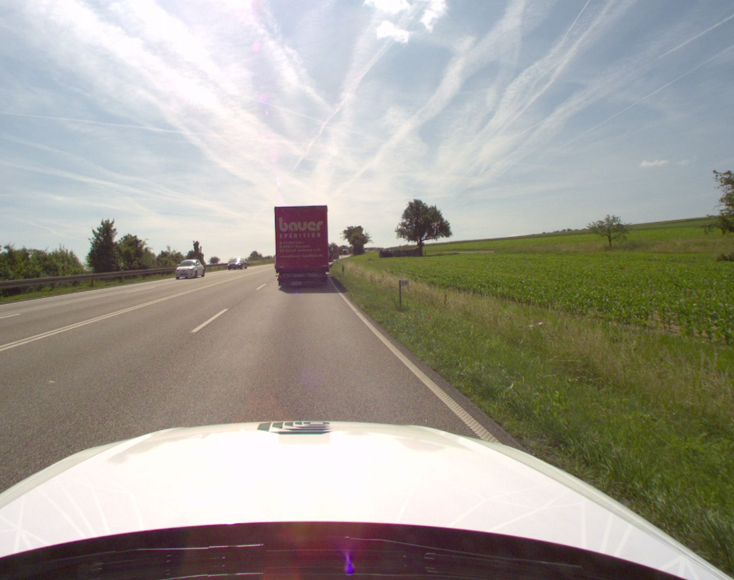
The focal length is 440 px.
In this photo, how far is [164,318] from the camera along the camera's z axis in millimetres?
10734

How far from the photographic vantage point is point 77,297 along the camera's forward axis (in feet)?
58.3

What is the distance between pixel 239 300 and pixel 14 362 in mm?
9347

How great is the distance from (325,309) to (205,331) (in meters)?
4.54

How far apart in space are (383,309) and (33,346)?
8.06 meters

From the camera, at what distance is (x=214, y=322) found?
10.1 meters

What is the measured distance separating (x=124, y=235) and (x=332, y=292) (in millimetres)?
27565

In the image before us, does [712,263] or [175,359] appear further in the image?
[712,263]

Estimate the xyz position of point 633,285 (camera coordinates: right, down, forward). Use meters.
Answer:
(11.39, -0.29, 22.12)

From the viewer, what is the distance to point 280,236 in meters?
20.4

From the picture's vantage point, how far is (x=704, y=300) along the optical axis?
1740 centimetres

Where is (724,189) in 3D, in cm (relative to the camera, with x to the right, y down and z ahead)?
(2447, -717, 3589)

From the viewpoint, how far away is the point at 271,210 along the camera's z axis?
2009cm

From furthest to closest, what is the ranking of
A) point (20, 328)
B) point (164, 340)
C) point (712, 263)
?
1. point (712, 263)
2. point (20, 328)
3. point (164, 340)

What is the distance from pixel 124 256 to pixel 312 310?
28.5 m

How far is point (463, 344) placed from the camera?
746 centimetres

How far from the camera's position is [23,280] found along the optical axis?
20246 millimetres

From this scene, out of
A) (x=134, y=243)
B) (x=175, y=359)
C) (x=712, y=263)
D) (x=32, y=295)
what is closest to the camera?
(x=175, y=359)

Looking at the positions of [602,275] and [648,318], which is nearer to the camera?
[648,318]

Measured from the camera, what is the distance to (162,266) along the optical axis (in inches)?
1594

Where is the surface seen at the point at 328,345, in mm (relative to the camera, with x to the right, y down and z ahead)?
(-722, 928, 7613)

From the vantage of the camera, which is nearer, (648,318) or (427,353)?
(427,353)

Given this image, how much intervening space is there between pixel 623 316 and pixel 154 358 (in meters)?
14.7
